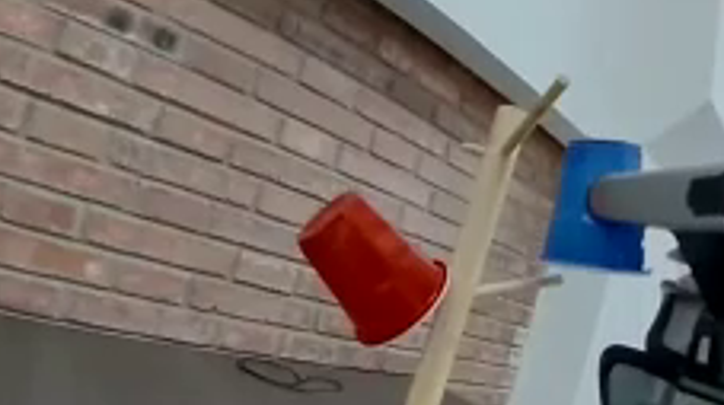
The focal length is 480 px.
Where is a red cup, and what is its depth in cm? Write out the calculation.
Position in the image: (368, 269)
Opposite edges: (314, 217), (418, 321)
Span in the image = √((418 − 314)² + (321 − 217)²) = 147 px
True span ≈ 8.3 cm
Depth = focal length × true span ÷ span in the image = 480 × 8.3 ÷ 147 = 27.1 cm
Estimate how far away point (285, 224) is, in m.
0.817
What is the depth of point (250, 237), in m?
0.781
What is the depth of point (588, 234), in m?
0.262
